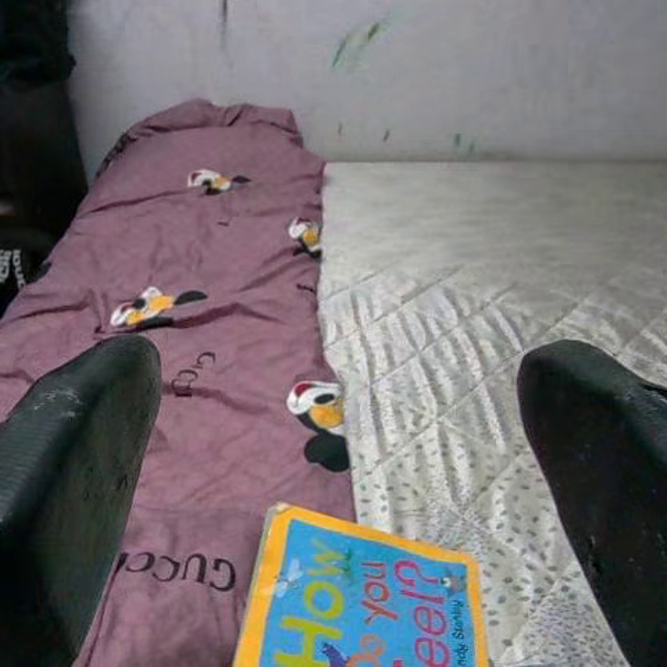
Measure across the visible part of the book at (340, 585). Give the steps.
Real span ~ 19.2 cm
Edge pixels: (250, 585), (478, 585)
Span in pixels = 478 - 250 = 228 px
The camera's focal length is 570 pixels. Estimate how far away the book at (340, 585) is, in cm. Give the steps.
Depth = focal length * real span / span in pixels = 570 * 19.2 / 228 = 48.0 cm
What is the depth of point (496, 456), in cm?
59.7
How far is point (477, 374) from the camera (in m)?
0.71
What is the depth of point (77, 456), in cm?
6.7
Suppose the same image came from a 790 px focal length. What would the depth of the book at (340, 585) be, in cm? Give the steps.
Depth = focal length * real span / span in pixels = 790 * 19.2 / 228 = 66.5 cm
